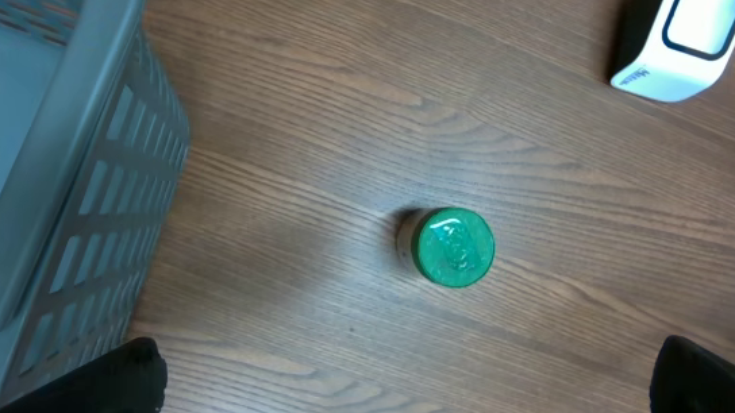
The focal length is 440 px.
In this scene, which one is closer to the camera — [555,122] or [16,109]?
[16,109]

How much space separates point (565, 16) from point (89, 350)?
52.2 cm

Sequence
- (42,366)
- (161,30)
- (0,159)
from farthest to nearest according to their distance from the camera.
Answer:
(161,30)
(0,159)
(42,366)

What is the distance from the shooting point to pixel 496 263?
444 mm

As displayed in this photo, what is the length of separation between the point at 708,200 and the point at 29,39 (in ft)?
2.26

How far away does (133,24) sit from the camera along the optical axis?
15.8 centimetres

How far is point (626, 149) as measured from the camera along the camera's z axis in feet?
1.54

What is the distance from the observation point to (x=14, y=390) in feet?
0.60

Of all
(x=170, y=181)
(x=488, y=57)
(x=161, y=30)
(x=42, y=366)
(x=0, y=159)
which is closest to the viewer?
(x=42, y=366)

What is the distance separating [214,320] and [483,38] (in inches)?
15.15

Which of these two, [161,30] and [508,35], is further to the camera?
[508,35]

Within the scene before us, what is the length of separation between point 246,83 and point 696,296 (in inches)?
20.81

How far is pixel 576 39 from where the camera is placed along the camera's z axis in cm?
46.5

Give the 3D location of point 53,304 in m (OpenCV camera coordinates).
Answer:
(-0.141, 0.044, 0.199)

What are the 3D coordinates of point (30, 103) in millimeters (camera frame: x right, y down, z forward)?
(-282, -87, 372)

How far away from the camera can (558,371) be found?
0.45 metres

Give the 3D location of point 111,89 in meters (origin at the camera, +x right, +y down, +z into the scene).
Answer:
(-0.093, -0.042, 0.161)

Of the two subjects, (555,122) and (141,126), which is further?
(555,122)

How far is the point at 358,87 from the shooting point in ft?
1.42

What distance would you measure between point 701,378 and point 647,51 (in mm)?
432

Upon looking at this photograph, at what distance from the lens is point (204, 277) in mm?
407

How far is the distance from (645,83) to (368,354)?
39.4cm

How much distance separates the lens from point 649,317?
1.522ft
